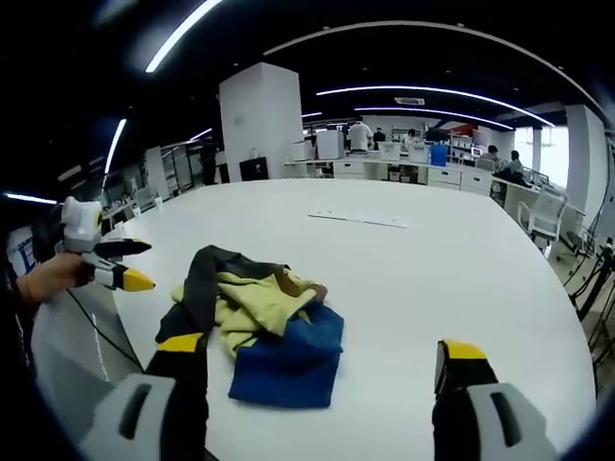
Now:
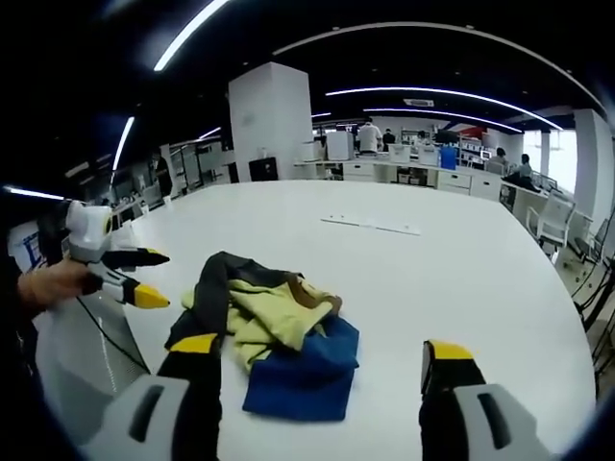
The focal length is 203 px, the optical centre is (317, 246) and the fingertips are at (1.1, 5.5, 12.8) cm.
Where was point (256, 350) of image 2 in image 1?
[242, 337]
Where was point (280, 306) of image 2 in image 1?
[265, 295]
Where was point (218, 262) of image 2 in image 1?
[207, 256]
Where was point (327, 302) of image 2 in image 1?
[311, 289]
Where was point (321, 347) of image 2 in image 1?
[306, 334]
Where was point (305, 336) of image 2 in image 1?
[287, 321]
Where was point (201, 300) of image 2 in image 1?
[190, 293]
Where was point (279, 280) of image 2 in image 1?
[266, 272]
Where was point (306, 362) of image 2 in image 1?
[289, 348]
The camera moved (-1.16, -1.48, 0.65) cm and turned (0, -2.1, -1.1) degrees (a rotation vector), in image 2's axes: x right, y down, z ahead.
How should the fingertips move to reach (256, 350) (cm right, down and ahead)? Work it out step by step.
Same point in image 1: (242, 337)
Lens distortion: too large to triangulate
Depth ≈ 20.6 cm
Right of the camera ≈ -7.2 cm
Down from the camera ≈ 12.0 cm
From the fingertips = (right, down, depth) - fingertips = (-7.2, 12.0, 20.6) - (1.1, 5.5, 12.8) = (-8.3, 6.5, 7.8) cm
If I closed now, would that point be between the fingertips? no
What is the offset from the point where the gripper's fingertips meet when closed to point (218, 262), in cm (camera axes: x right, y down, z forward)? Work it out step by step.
Same point in image 1: (207, 256)
Lens distortion: too large to triangulate
Depth ≈ 29.7 cm
Right of the camera ≈ -15.9 cm
Down from the camera ≈ 2.6 cm
From the fingertips = (right, down, depth) - fingertips = (-15.9, 2.6, 29.7) - (1.1, 5.5, 12.8) = (-17.0, -2.9, 16.9) cm
If I closed now, would that point be between the fingertips? no
